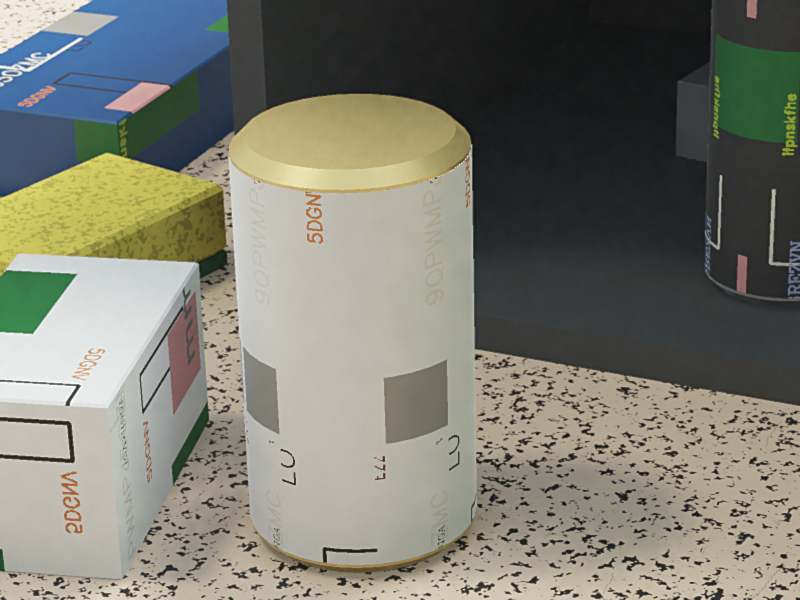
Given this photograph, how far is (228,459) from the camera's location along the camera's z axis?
73.4 cm

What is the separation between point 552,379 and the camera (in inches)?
30.62

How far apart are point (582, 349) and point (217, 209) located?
0.153 m

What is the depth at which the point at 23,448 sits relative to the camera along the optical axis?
0.657m

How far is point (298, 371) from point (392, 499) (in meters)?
0.046

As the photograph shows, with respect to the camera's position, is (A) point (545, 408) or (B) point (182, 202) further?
(B) point (182, 202)

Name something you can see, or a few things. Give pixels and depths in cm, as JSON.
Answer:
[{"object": "can", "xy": [356, 328], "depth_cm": 63.5}]

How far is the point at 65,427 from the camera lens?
0.652 metres

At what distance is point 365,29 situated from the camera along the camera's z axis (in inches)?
33.79

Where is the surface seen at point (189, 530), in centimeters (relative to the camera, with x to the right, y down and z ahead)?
(-6.1, 6.7, 69.5)

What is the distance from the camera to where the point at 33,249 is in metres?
0.806

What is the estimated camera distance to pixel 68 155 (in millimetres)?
914

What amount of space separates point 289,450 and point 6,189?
12.33 inches

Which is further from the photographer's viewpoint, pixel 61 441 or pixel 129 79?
pixel 129 79

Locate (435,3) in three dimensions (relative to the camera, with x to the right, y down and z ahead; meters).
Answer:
(0.014, -0.114, 0.913)

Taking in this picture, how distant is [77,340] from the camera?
0.684 meters

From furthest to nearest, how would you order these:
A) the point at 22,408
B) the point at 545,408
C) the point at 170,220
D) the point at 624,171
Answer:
the point at 624,171
the point at 170,220
the point at 545,408
the point at 22,408

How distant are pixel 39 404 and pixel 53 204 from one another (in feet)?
0.666
